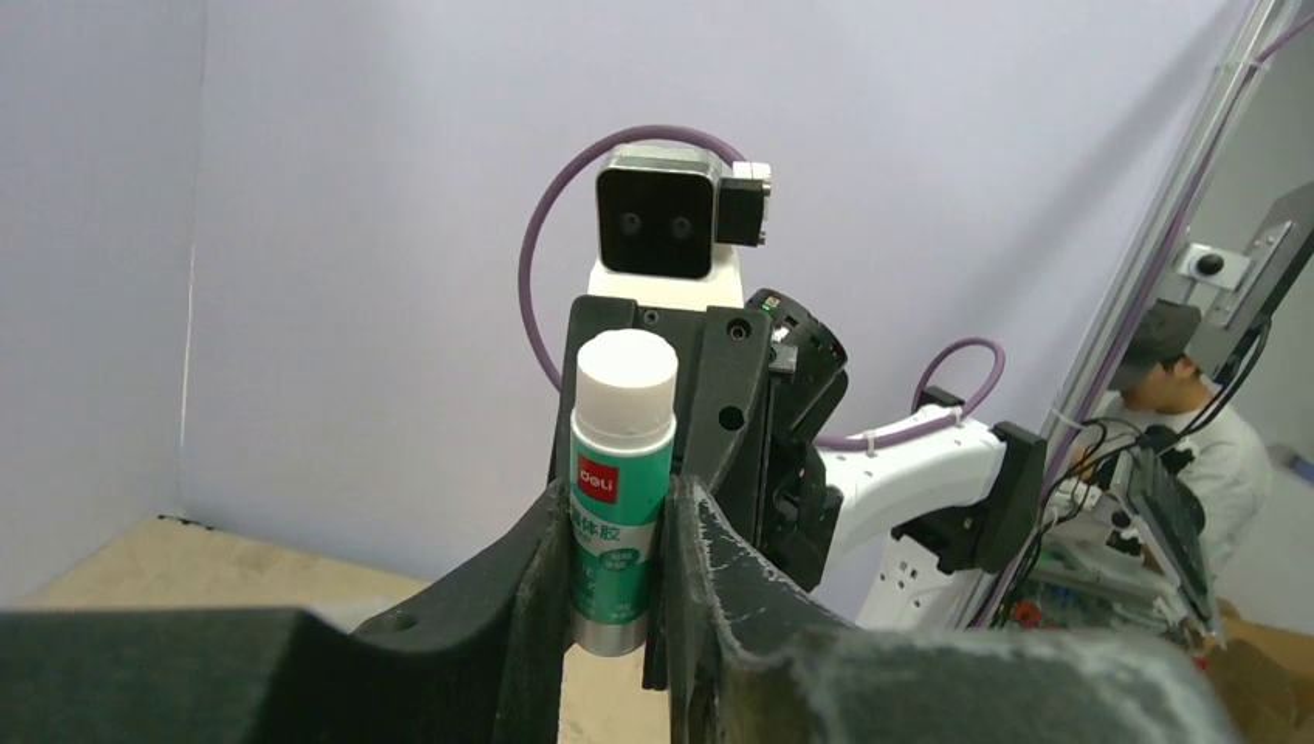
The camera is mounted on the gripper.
**Question:** How much jaw opening does the glue stick located at (622, 417) require?
**Answer:** 0.7 in

**Question:** Say the depth of the glue stick located at (622, 417).
A: 3.0 in B: 6.4 in C: 2.1 in D: 4.4 in
**Answer:** D

**Question:** How much distance separates the camera from the cap located at (1166, 332)?
A: 10.6 in B: 32.3 in C: 56.3 in D: 18.5 in
**Answer:** C

